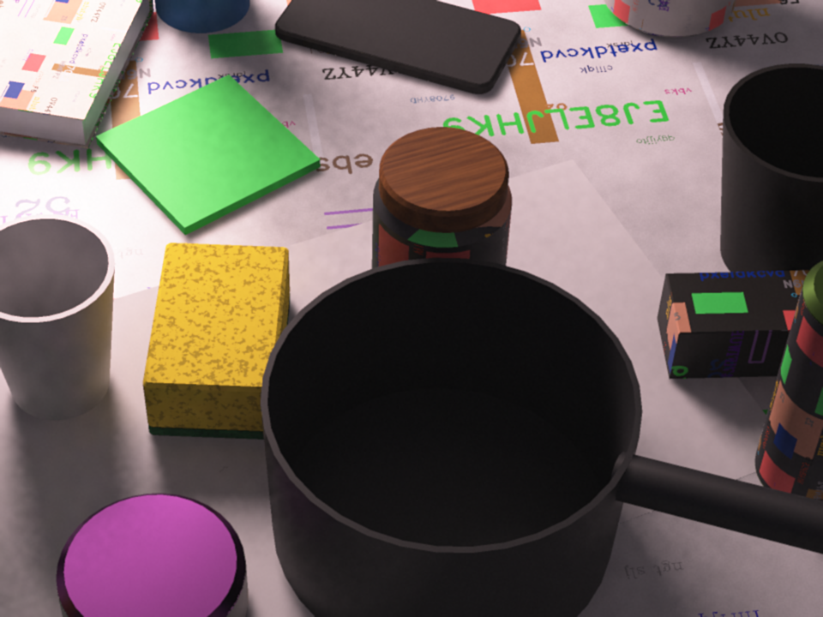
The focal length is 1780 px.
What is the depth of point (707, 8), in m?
1.099
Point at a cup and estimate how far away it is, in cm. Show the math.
Pixel: (67, 343)
Edges: (57, 214), (57, 419)
Apparent span = 419 - 214 = 205 px
Real span ≈ 10.4 cm
Distance = focal length · real span / apparent span = 1780 · 10.4 / 205 = 90.3 cm
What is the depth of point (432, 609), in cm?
77.1
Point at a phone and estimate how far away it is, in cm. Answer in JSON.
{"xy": [406, 38], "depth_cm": 109.8}
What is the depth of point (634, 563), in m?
0.851
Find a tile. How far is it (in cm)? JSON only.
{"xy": [207, 153], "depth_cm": 102.6}
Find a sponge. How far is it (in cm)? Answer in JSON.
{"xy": [214, 338], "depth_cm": 88.6}
